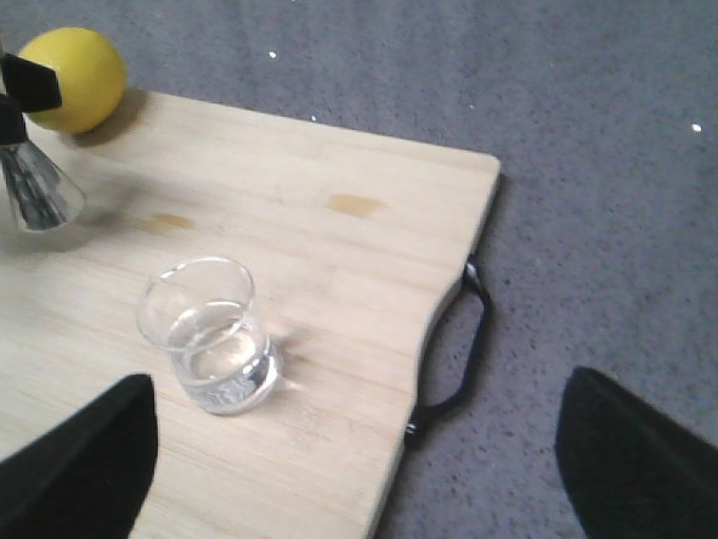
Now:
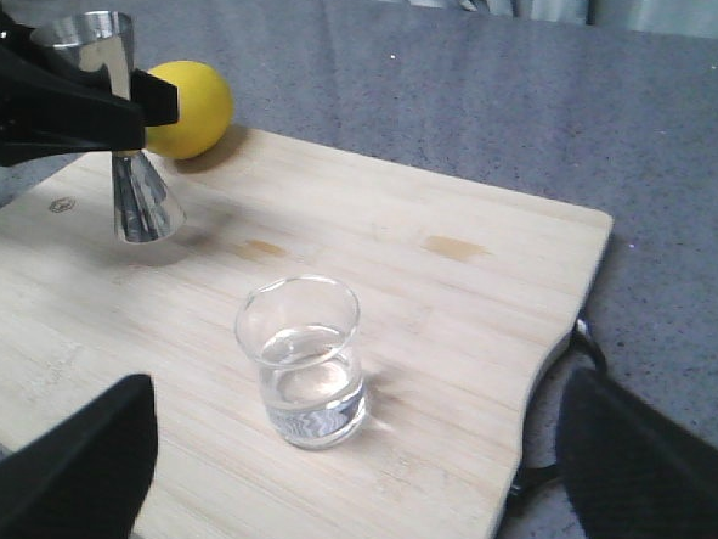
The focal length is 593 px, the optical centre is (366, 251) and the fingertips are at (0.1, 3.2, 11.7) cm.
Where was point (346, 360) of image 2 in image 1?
[252, 329]
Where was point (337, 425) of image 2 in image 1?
[249, 390]
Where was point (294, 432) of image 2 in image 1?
[209, 403]
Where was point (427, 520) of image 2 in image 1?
[334, 465]
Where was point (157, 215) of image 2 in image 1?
[55, 201]
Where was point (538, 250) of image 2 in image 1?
[432, 199]
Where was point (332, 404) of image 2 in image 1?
[245, 370]
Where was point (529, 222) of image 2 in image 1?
[424, 171]
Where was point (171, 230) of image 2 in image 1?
[72, 214]
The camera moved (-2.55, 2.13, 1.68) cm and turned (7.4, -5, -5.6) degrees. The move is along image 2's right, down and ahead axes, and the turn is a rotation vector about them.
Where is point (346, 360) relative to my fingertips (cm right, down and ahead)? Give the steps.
Match in image 1: (252, 329)
Lens distortion: small
With the camera's turn undone = (252, 329) rotated by (-7.4, 5, 5.6) degrees = (292, 398)
Disparity in x = 292 - 346 = -54 px
Pixels from centre = 292 - 366 = -74 px
Depth = (focal length * move right - pixels from centre * move ahead) / disparity = (593 * (-2.55) - (-74) * 1.68) / (-54) = (-1512.15 - (-124.32)) / (-54) = -1387.83 / (-54) = 25.7 cm
Right of the camera = (x - centre x) * depth / focal length = (346 - 366) * 25.7 / 593 = -0.9 cm
Down from the camera = (y - centre y) * depth / focal length = (360 - 251) * 25.7 / 593 = 4.7 cm
From the fingertips = (right, down, depth) - fingertips = (-0.9, 4.7, 25.7) - (0.1, 3.2, 11.7) = (-1.0, 1.5, 14.0) cm
If I closed now, would that point be between the fingertips? no
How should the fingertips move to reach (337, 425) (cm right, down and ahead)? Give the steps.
Match in image 1: (249, 390)
Lens distortion: small
With the camera's turn undone = (249, 390) rotated by (-7.4, 5, 5.6) degrees = (282, 461)
Disparity in x = 282 - 337 = -55 px
Pixels from centre = 282 - 366 = -84 px
Depth = (focal length * move right - pixels from centre * move ahead) / disparity = (593 * (-2.55) - (-84) * 1.68) / (-55) = (-1512.15 - (-141.12)) / (-55) = -1371.03 / (-55) = 24.9 cm
Right of the camera = (x - centre x) * depth / focal length = (337 - 366) * 24.9 / 593 = -1.2 cm
Down from the camera = (y - centre y) * depth / focal length = (425 - 251) * 24.9 / 593 = 7.3 cm
From the fingertips = (right, down, depth) - fingertips = (-1.2, 7.3, 24.9) - (0.1, 3.2, 11.7) = (-1.3, 4.1, 13.2) cm
If I closed now, would that point be between the fingertips? no
